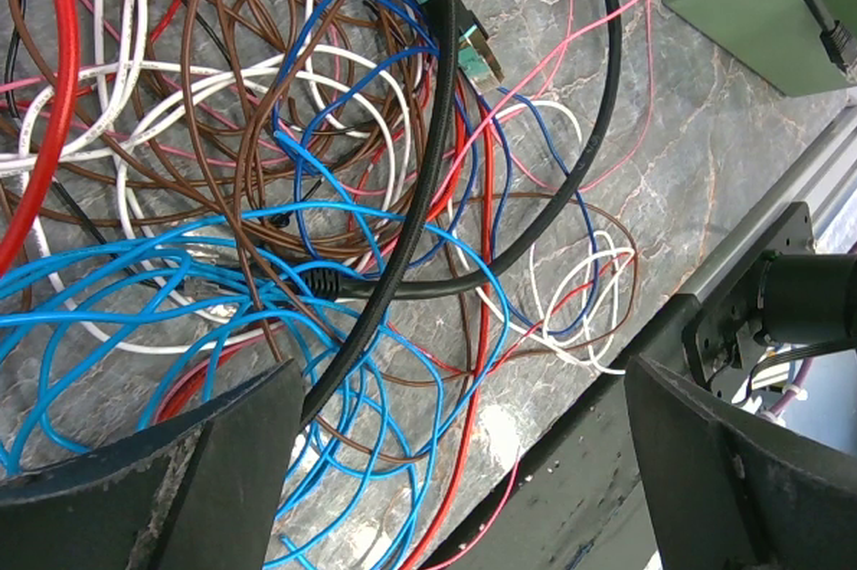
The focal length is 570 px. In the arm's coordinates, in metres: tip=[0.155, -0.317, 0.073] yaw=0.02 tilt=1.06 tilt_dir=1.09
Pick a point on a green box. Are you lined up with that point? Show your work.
Green box: pixel (743, 0)
Going straight down, the gripper lands at: (375, 361)
Error right in the picture ≈ 0.222 m
Error up in the picture ≈ 0.184 m
Picture right, in the arm's axes = (cos(yaw), sin(yaw)) = (cos(0.02), sin(0.02)) = (1.000, 0.020)
Picture up, in the arm's axes = (-sin(yaw), cos(yaw)) = (-0.020, 1.000)
Move = error right × picture right + error up × picture up = 0.222 × (1.000, 0.020) + 0.184 × (-0.020, 1.000) = (0.218, 0.188) m
Goal = tip + move = (0.155, -0.317) + (0.218, 0.188) = (0.373, -0.129) m
Length of the move = √(0.218² + 0.188²) = 0.288 m
Lined up (within 0.02 m)? 0.288 ≥ 0.02, so no
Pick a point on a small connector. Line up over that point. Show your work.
Small connector: pixel (843, 49)
Going straight down, the gripper lands at: (375, 361)
Error right in the picture ≈ 0.289 m
Error up in the picture ≈ 0.166 m
Picture right, in the arm's axes = (cos(yaw), sin(yaw)) = (cos(0.02), sin(0.02)) = (1.000, 0.020)
Picture up, in the arm's axes = (-sin(yaw), cos(yaw)) = (-0.020, 1.000)
Move = error right × picture right + error up × picture up = 0.289 × (1.000, 0.020) + 0.166 × (-0.020, 1.000) = (0.286, 0.172) m
Goal = tip + move = (0.155, -0.317) + (0.286, 0.172) = (0.441, -0.145) m
Length of the move = √(0.286² + 0.172²) = 0.334 m
Lined up already (within 0.02 m)? 0.334 ≥ 0.02, so no
